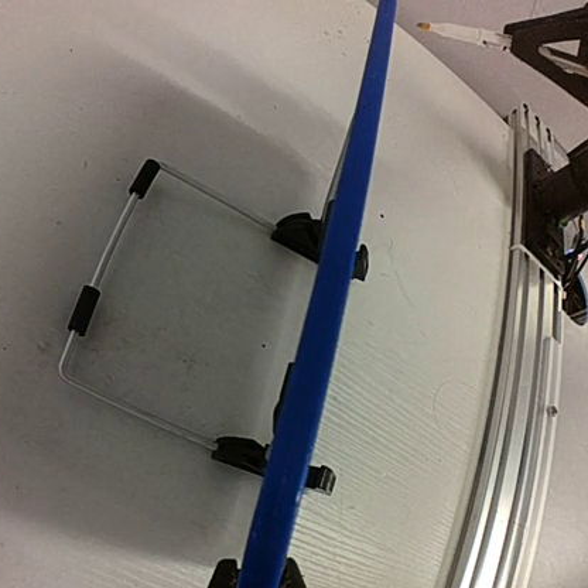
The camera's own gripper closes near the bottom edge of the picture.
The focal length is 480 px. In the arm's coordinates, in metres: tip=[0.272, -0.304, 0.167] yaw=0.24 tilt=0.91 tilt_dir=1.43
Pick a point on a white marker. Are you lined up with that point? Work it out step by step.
White marker: at (478, 36)
Where the gripper would land if lowered straight down: (126, 534)
Gap right in the picture ≈ 0.121 m
Gap up in the picture ≈ 0.242 m
Picture right, in the arm's axes = (cos(yaw), sin(yaw)) = (cos(0.24), sin(0.24)) = (0.971, 0.238)
Picture up, in the arm's axes = (-sin(yaw), cos(yaw)) = (-0.238, 0.971)
Move = gap right × picture right + gap up × picture up = 0.121 × (0.971, 0.238) + 0.242 × (-0.238, 0.971) = (0.060, 0.264) m
Goal = tip + move = (0.272, -0.304) + (0.060, 0.264) = (0.332, -0.040) m
Distance to move = √(0.060² + 0.264²) = 0.271 m
Lined up (within 0.02 m)? 0.271 ≥ 0.02, so no
